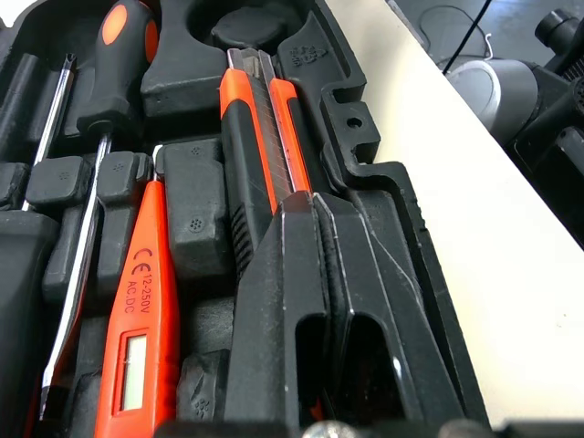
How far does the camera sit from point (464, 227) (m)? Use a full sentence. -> Point (464, 227) sits 0.122m from the camera.
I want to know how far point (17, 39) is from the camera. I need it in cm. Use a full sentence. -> The estimated depth of point (17, 39) from the camera is 16.7cm.
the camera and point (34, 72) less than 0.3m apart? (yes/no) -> yes
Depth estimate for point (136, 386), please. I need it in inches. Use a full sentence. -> From the lens, point (136, 386) is about 3.4in away.
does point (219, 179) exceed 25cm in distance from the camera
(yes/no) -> no
